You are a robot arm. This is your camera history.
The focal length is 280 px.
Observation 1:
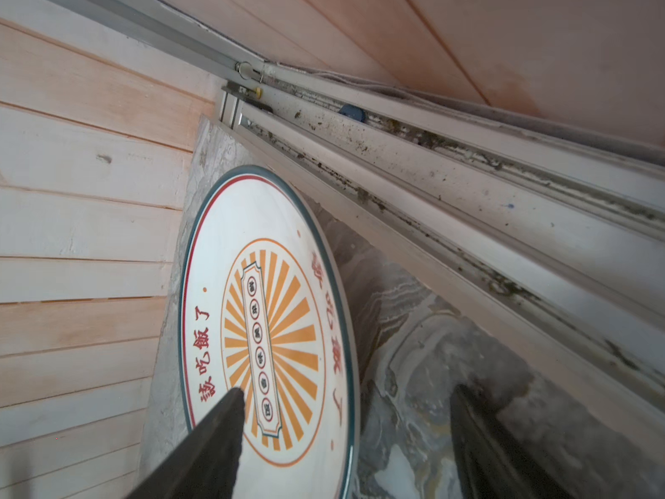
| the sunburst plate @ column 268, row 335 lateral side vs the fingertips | left |
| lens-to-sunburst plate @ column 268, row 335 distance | 0.173 meters |
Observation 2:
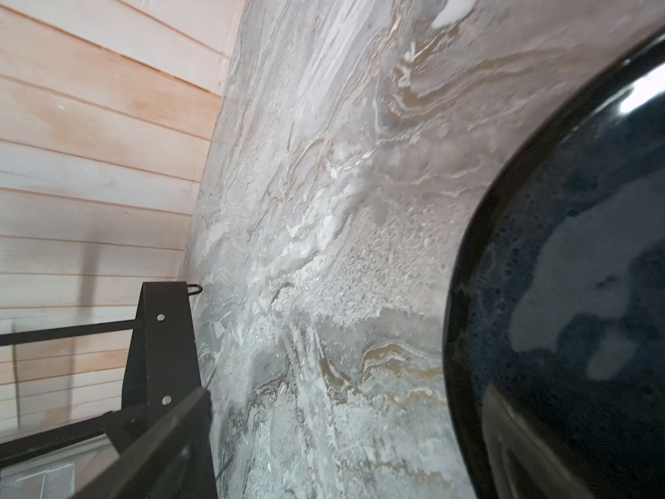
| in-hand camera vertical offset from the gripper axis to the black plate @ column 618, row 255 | 0.047 meters up |
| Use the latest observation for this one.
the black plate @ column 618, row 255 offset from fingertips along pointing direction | 0.009 meters |
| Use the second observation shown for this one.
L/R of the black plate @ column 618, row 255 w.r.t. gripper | right |
